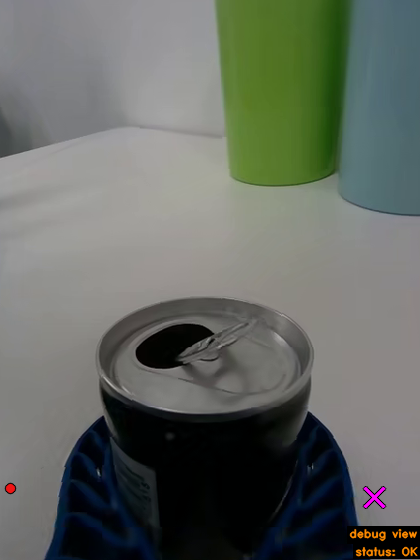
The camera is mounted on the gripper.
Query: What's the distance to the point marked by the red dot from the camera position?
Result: It's roughly 17.3 centimeters from the lens.
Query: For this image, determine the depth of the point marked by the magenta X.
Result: I'd say 15.5 centimeters.
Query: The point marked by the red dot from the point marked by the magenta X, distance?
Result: Looks like 16.9 centimeters.
